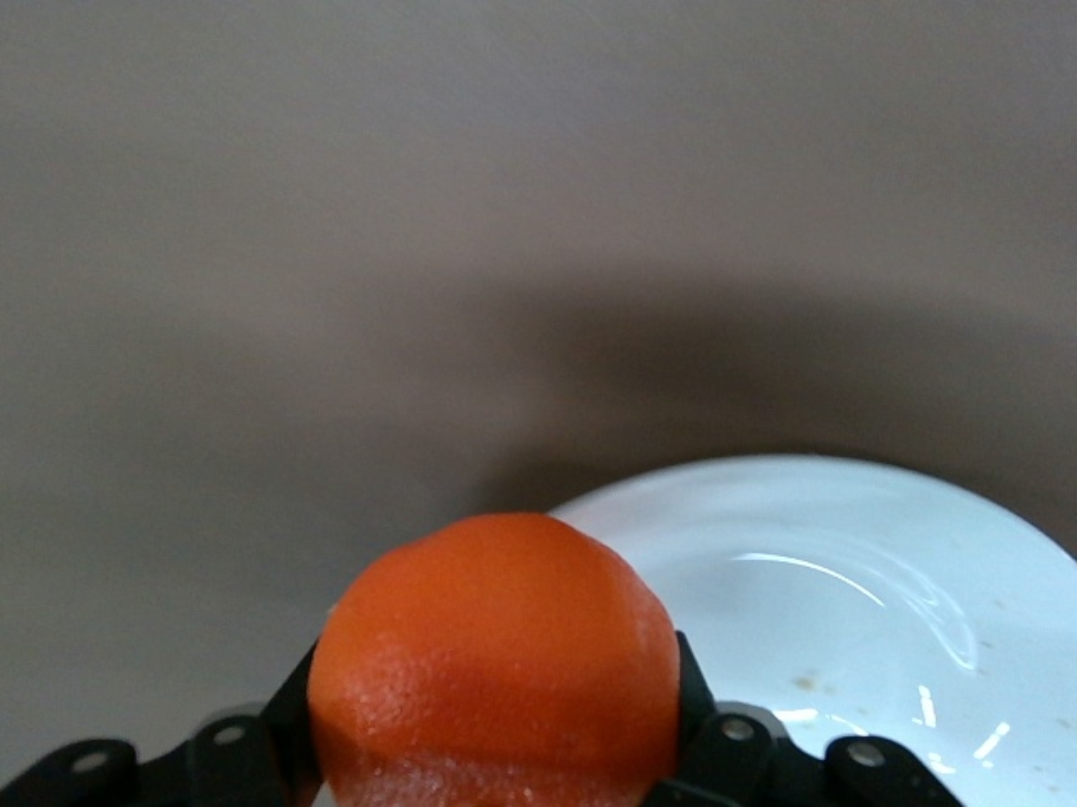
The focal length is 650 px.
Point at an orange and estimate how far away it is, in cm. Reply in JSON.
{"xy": [495, 668], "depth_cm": 11.2}
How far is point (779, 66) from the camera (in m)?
0.158
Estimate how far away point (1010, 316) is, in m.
0.181
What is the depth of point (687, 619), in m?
0.218
